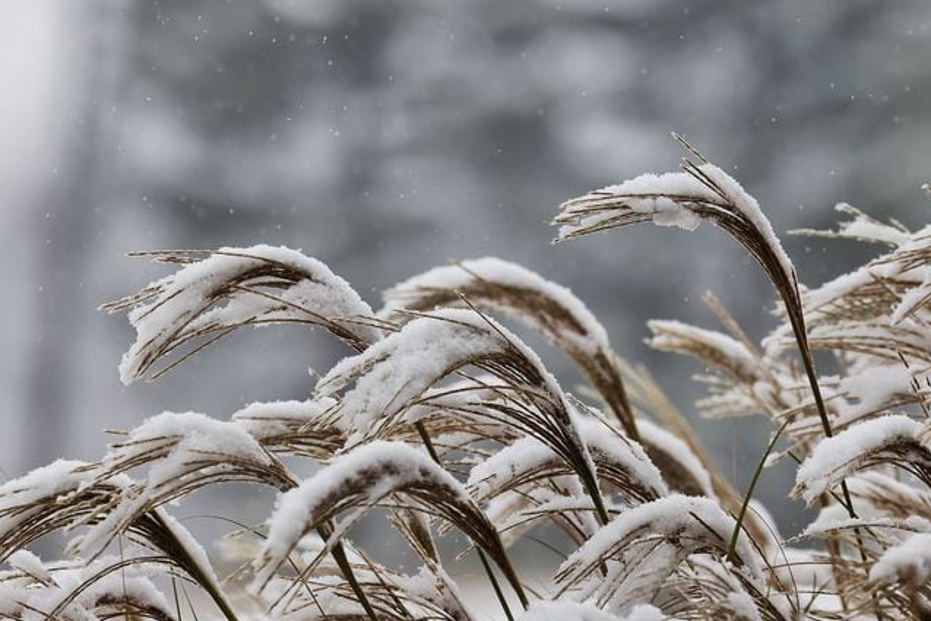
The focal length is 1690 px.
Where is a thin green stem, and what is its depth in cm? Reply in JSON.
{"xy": [751, 488], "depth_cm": 111.6}
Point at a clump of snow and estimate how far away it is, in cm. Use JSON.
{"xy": [208, 287], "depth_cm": 111.1}
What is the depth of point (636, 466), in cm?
118.7
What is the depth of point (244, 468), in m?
1.103
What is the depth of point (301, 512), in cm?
92.5
